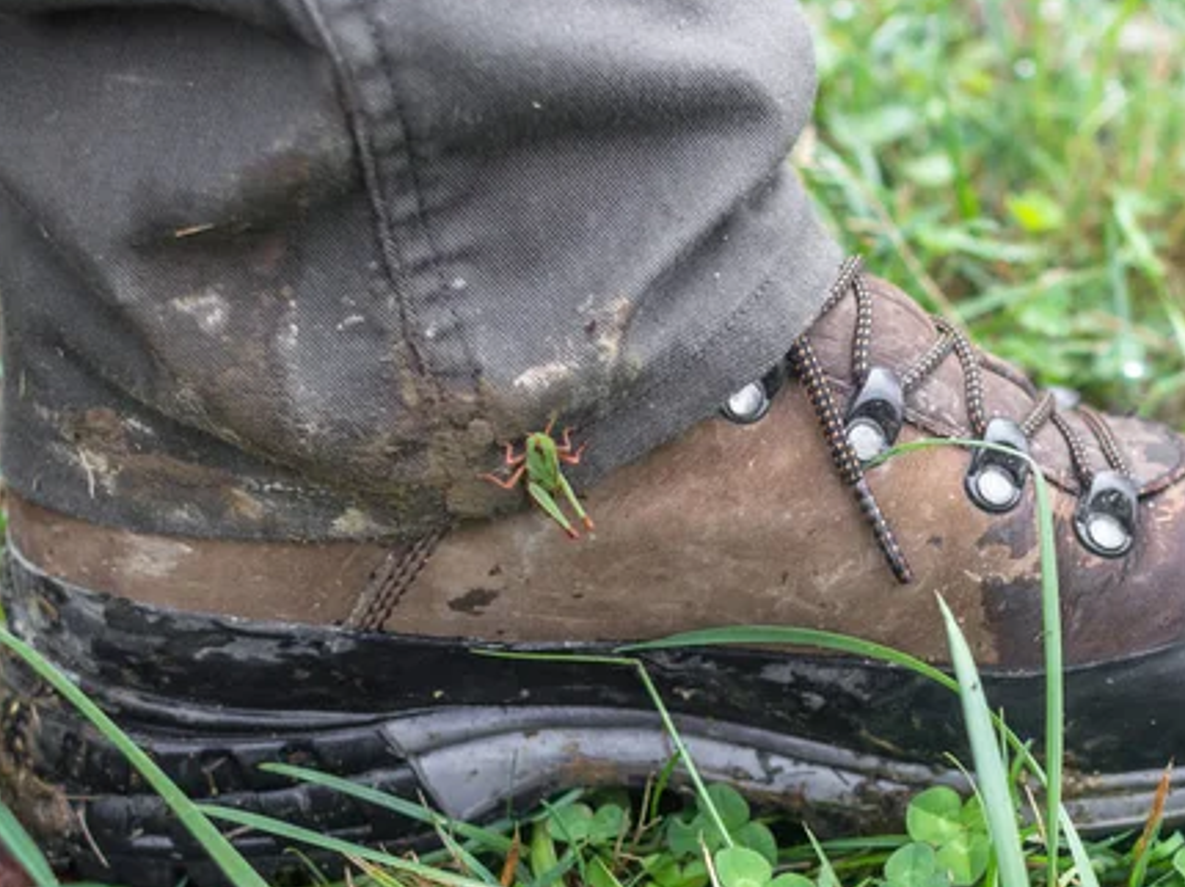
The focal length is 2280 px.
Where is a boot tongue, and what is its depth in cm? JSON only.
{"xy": [998, 392], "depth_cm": 47.5}
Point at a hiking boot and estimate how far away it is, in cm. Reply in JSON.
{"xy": [750, 541], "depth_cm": 45.0}
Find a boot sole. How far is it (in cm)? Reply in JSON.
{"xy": [513, 778], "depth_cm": 48.2}
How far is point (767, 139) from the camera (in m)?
0.417
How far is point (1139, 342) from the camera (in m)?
0.626
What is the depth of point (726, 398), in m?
0.435
